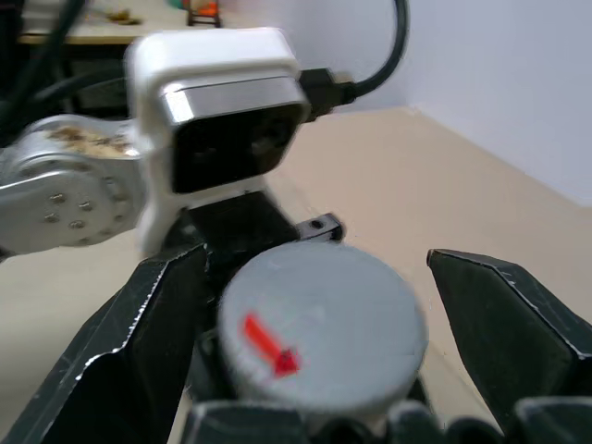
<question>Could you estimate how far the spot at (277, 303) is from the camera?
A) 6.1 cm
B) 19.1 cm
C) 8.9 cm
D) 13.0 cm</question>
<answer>C) 8.9 cm</answer>
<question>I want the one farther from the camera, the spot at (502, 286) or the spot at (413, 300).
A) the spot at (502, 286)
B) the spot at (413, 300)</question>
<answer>B) the spot at (413, 300)</answer>
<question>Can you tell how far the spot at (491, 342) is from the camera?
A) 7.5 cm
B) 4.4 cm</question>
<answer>A) 7.5 cm</answer>
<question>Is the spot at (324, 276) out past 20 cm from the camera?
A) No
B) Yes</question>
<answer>A) No</answer>
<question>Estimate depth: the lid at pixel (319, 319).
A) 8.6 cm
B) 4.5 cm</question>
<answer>A) 8.6 cm</answer>
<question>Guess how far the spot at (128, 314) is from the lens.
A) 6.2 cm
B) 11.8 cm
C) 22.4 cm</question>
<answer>A) 6.2 cm</answer>
